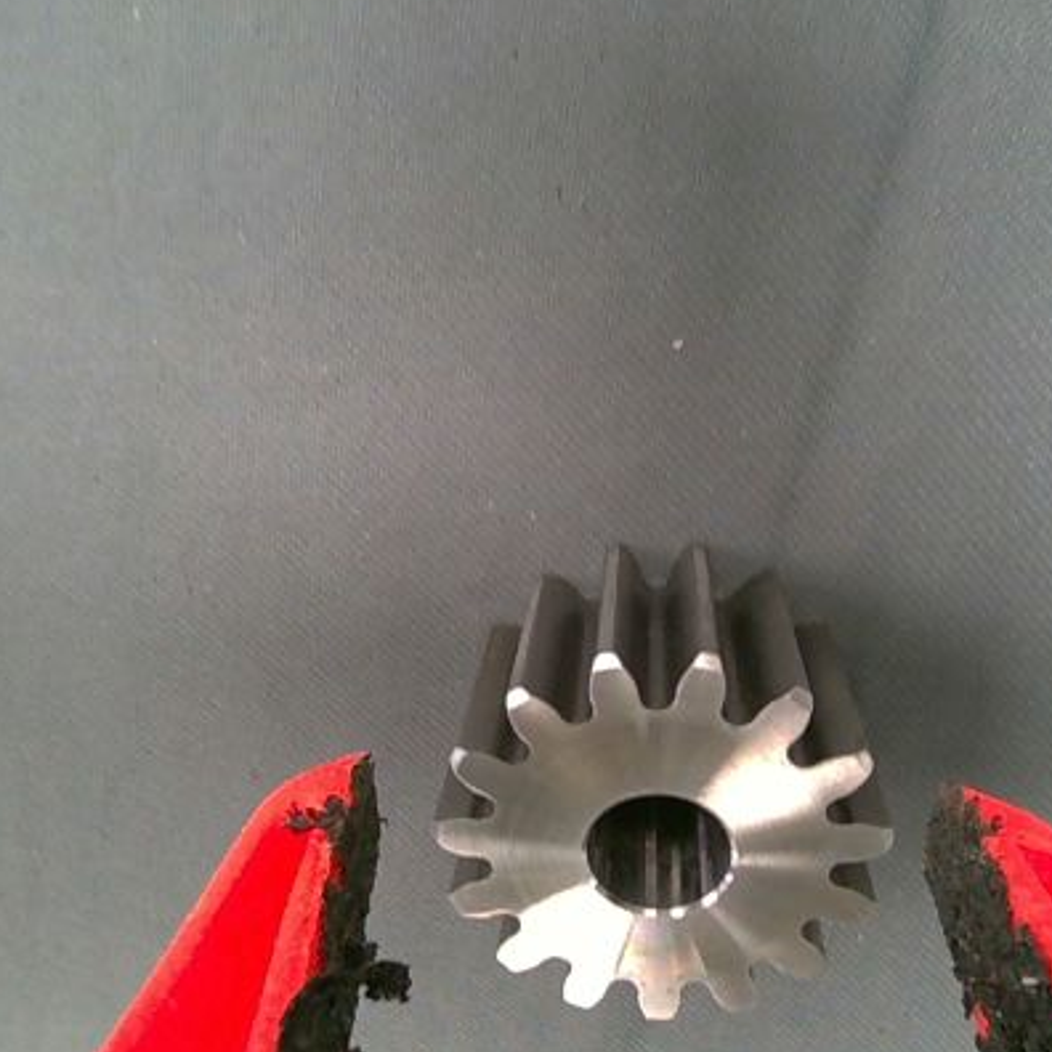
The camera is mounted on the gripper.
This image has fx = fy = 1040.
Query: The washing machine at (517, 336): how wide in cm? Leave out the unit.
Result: Not in this picture
